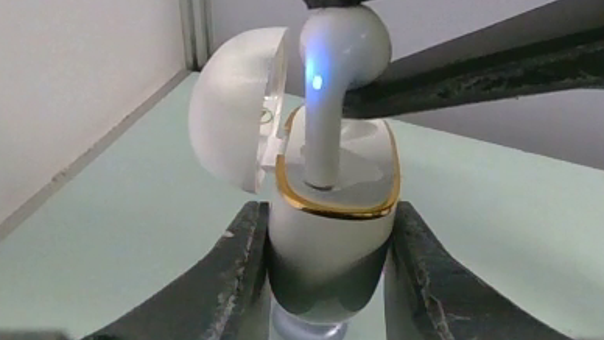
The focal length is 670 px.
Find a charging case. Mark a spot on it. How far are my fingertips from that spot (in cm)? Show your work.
Where the fingertips would meet: pixel (335, 219), depth ≈ 14.9 cm
Charging case: pixel (330, 225), depth ≈ 11.3 cm
Ahead = object depth - fingertip depth = 11.3 - 14.9 = -3.6 cm
Right of the fingertips ≈ 0.0 cm
Down from the fingertips ≈ -0.4 cm
Straight-line distance = sqrt(ahead^2 + right^2 + down^2) = sqrt((-3.6)^2 + 0.0^2 + (-0.4)^2) = 3.6 cm
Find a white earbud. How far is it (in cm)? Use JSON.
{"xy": [344, 31], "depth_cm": 10.8}
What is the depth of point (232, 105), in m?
0.113
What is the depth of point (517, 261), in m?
0.649
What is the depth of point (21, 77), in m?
0.660
